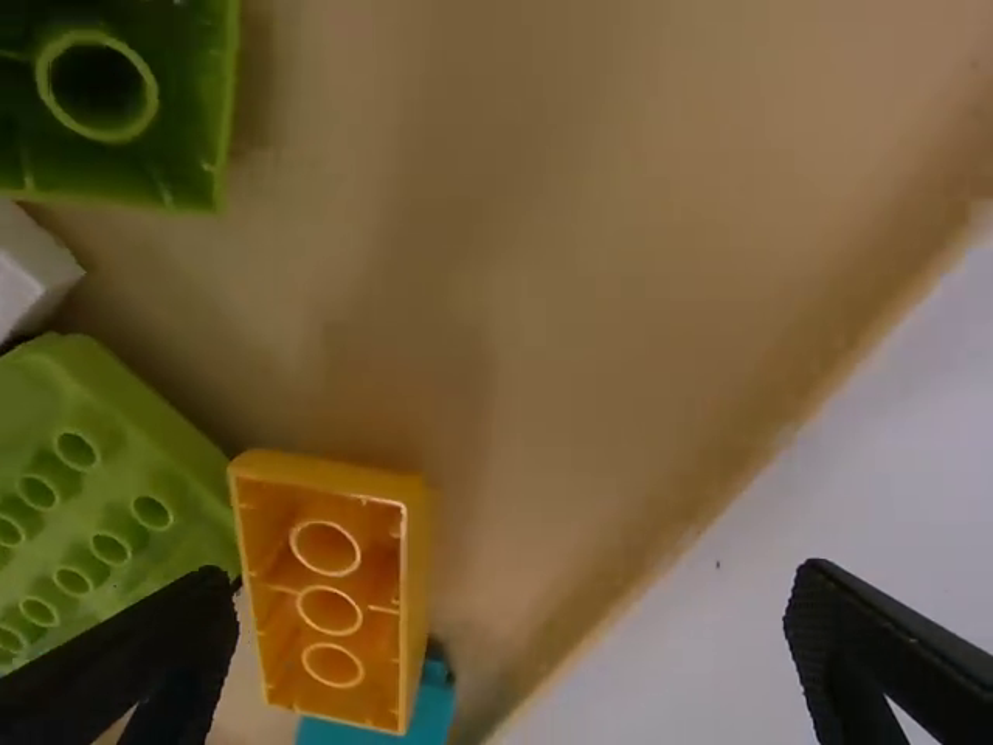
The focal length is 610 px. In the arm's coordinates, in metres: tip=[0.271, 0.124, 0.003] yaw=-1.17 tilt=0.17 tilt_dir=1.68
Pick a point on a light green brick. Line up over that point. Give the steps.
Light green brick: pixel (107, 488)
Where the gripper would land: (537, 488)
Offset right in the image ≈ -0.078 m
Offset up in the image ≈ 0.005 m
Image right, in the arm's axes = (cos(yaw), sin(yaw)) = (cos(-1.17), sin(-1.17)) = (0.390, -0.921)
Image up, in the arm's axes = (-sin(yaw), cos(yaw)) = (0.921, 0.390)
Move = offset right × image right + offset up × image up = -0.078 × (0.390, -0.921) + 0.005 × (0.921, 0.390) = (-0.026, 0.074) m
Goal = tip + move = (0.271, 0.124) + (-0.026, 0.074) = (0.245, 0.198) m
Length of the move = √((-0.026)² + 0.074²) = 0.078 m
Lined up before the move (within 0.02 m)? 0.078 ≥ 0.02, so no
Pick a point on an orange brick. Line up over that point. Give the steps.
Orange brick: pixel (416, 613)
Where the gripper would land: (537, 488)
Offset right in the image ≈ -0.022 m
Offset up in the image ≈ -0.021 m
Image right, in the arm's axes = (cos(yaw), sin(yaw)) = (cos(-1.17), sin(-1.17)) = (0.390, -0.921)
Image up, in the arm's axes = (-sin(yaw), cos(yaw)) = (0.921, 0.390)
Move = offset right × image right + offset up × image up = -0.022 × (0.390, -0.921) + (-0.021) × (0.921, 0.390) = (-0.028, 0.012) m
Goal = tip + move = (0.271, 0.124) + (-0.028, 0.012) = (0.243, 0.136) m
Length of the move = √((-0.028)² + 0.012²) = 0.030 m
Lined up before the move (within 0.02 m)? 0.030 ≥ 0.02, so no
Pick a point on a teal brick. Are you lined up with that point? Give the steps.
Teal brick: pixel (438, 714)
Where the gripper would land: (537, 488)
Offset right in the image ≈ -0.021 m
Offset up in the image ≈ -0.057 m
Image right, in the arm's axes = (cos(yaw), sin(yaw)) = (cos(-1.17), sin(-1.17)) = (0.390, -0.921)
Image up, in the arm's axes = (-sin(yaw), cos(yaw)) = (0.921, 0.390)
Move = offset right × image right + offset up × image up = -0.021 × (0.390, -0.921) + (-0.057) × (0.921, 0.390) = (-0.061, -0.003) m
Goal = tip + move = (0.271, 0.124) + (-0.061, -0.003) = (0.210, 0.121) m
Length of the move = √((-0.061)² + (-0.003)²) = 0.061 m
Lined up (within 0.02 m)? 0.061 ≥ 0.02, so no
